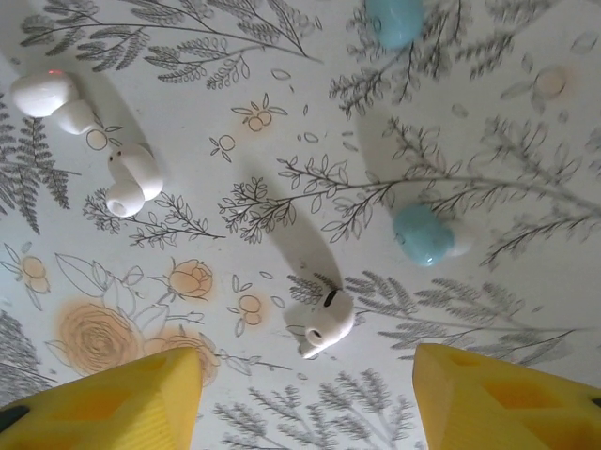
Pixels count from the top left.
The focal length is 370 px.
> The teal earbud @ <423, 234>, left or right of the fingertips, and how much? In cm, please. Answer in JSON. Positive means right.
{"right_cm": 3.8}
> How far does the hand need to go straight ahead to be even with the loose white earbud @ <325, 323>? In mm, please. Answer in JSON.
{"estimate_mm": 31}
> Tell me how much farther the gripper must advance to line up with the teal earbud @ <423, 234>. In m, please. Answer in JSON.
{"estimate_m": 0.037}
